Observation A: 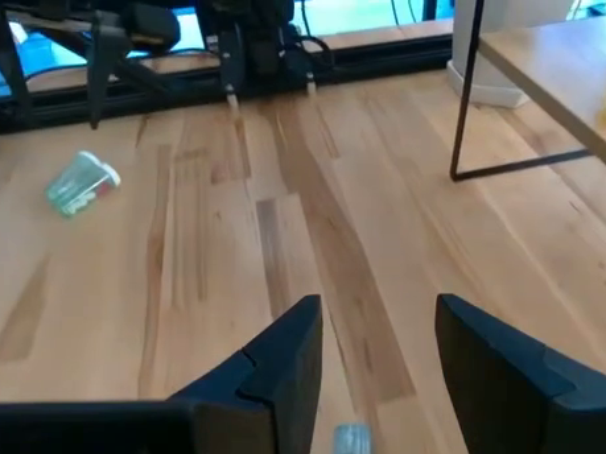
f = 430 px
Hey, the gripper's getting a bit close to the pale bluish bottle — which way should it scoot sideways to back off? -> right
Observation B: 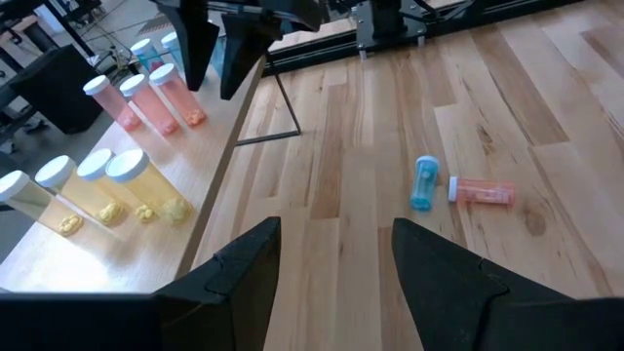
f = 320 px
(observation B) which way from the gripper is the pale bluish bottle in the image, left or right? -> right
